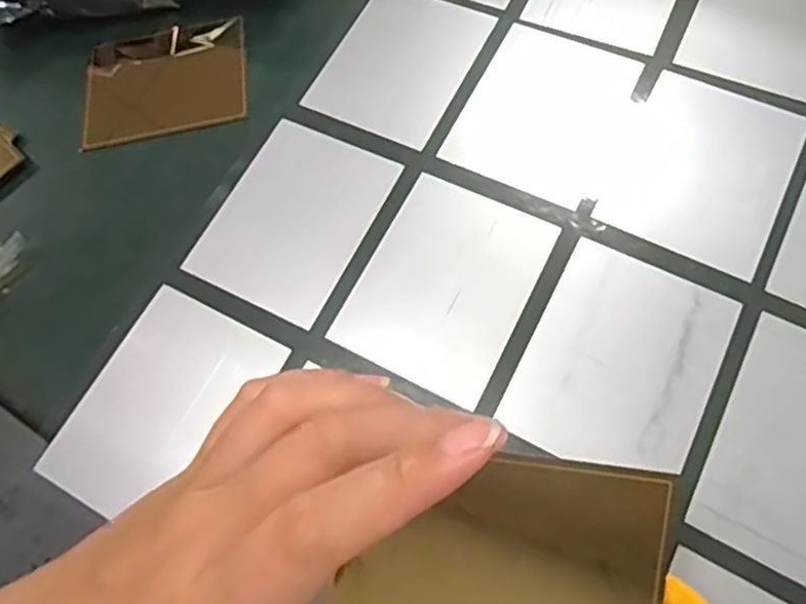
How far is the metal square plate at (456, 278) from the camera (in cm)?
33.2
